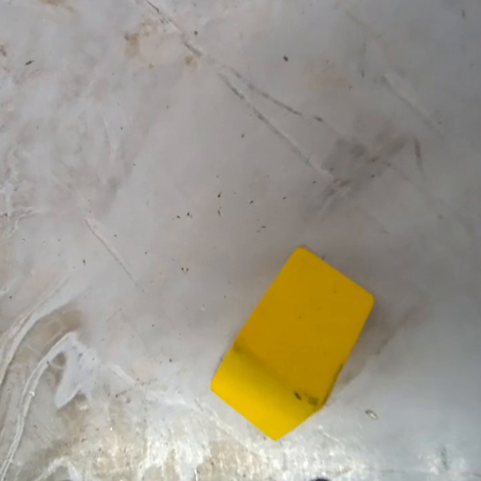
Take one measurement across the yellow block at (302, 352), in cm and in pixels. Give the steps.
True size: about 2.8 cm
Edges: (250, 318), (337, 375)
Size in pixels = sqrt((337 - 250)^2 + (375 - 318)^2) = 104 px
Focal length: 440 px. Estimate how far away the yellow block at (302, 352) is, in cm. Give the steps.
Depth = focal length * true size / size in pixels = 440 * 2.8 / 104 = 11.8 cm
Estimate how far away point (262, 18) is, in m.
0.147
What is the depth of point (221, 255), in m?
0.156
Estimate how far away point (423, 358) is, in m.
0.139
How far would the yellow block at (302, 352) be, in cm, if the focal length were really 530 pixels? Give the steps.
Depth = focal length * true size / size in pixels = 530 * 2.8 / 104 = 14.3 cm
